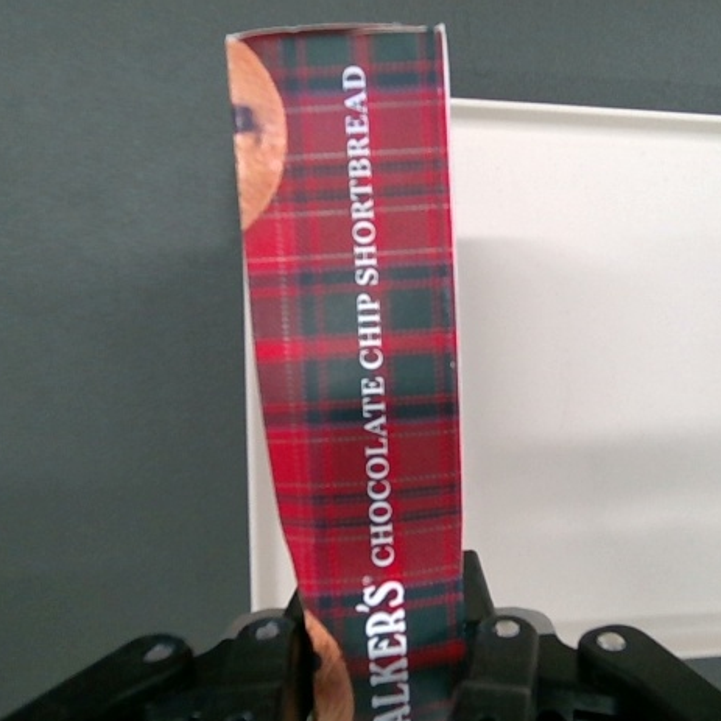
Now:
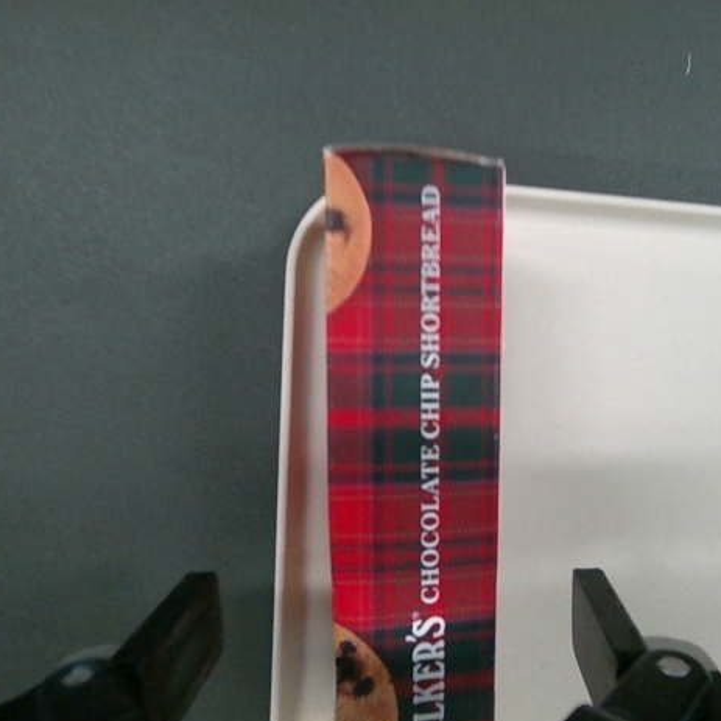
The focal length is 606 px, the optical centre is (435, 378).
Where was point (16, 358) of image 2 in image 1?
[52, 255]
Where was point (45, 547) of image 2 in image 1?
[84, 396]
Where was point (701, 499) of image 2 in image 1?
[592, 357]
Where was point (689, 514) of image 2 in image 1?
[582, 370]
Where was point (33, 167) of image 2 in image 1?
[53, 107]
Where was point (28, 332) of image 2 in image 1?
[60, 235]
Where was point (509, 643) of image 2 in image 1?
hidden
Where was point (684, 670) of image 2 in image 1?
on the gripper
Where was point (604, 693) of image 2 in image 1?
on the gripper
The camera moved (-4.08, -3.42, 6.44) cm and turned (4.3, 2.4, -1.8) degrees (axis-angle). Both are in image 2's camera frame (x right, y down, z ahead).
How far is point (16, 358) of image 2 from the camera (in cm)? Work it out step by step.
Same point in image 1: (52, 255)
Lens distortion: small
Corrected for the turn = (52, 255) rotated by (-4.3, -2.4, 1.8) degrees = (24, 287)
Parallax in y = 287 - 358 = -71 px
Pixels from centre = 287 - 378 = -91 px
Depth = (focal length * move down - pixels from centre * move ahead) / parallax = (606 * (-3.42) - (-91) * 6.44) / (-71) = (-2072.52 - (-586.04)) / (-71) = -1486.48 / (-71) = 20.9 cm
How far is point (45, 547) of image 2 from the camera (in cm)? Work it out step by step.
Same point in image 1: (84, 396)
Lens distortion: small
Corrected for the turn = (84, 396) rotated by (-4.3, -2.4, 1.8) degrees = (46, 431)
Parallax in y = 431 - 547 = -116 px
Pixels from centre = 431 - 378 = 53 px
Depth = (focal length * move down - pixels from centre * move ahead) / parallax = (606 * (-3.42) - 53 * 6.44) / (-116) = (-2072.52 - 341.32) / (-116) = -2413.84 / (-116) = 20.8 cm
